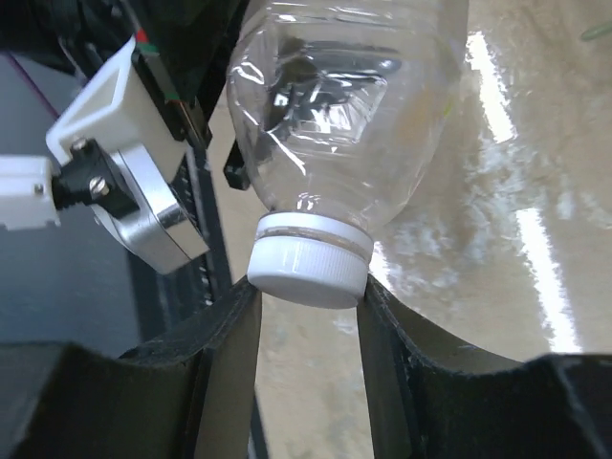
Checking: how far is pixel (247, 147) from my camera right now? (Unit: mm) 134 millimetres
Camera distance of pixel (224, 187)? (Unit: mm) 413 millimetres
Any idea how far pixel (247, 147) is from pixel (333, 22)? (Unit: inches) 2.0 inches
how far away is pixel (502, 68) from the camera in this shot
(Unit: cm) 29.8 centimetres
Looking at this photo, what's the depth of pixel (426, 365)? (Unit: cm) 6.3 centimetres
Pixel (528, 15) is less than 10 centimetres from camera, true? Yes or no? no
